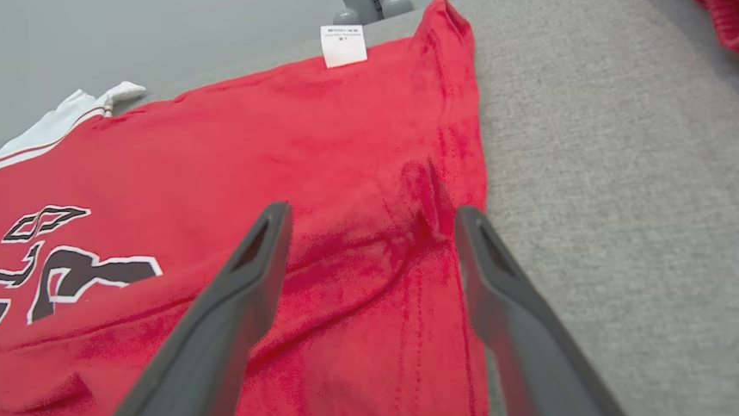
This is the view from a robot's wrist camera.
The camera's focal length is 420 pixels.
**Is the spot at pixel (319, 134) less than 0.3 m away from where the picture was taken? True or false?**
True

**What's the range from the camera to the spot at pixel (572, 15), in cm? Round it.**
21 cm

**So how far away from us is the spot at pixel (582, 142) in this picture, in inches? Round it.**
6 in

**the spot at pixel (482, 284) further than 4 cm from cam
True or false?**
True

